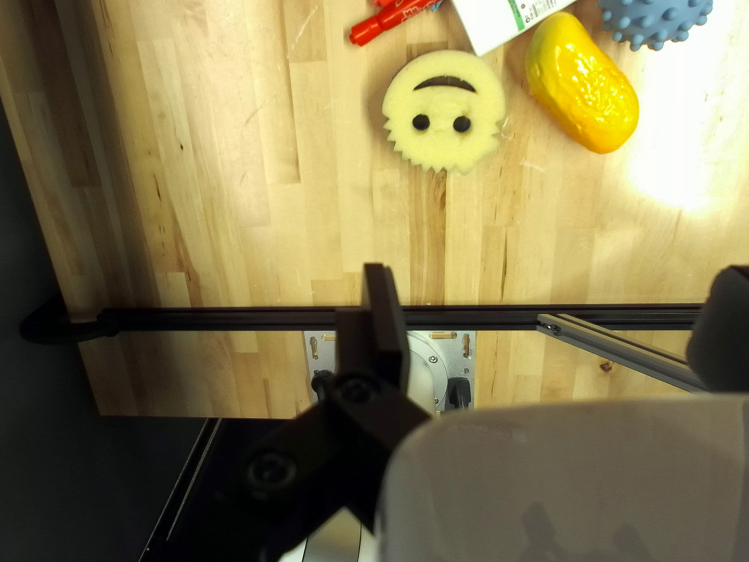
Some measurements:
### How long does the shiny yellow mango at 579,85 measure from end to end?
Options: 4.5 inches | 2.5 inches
4.5 inches

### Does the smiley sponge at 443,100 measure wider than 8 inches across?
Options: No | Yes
No

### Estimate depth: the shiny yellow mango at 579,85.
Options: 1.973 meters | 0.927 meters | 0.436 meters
0.436 meters

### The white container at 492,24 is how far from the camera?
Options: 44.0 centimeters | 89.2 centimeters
44.0 centimeters

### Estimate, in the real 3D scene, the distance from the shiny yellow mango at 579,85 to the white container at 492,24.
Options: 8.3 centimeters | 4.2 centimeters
8.3 centimeters

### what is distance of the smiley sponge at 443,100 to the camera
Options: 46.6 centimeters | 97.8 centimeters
46.6 centimeters

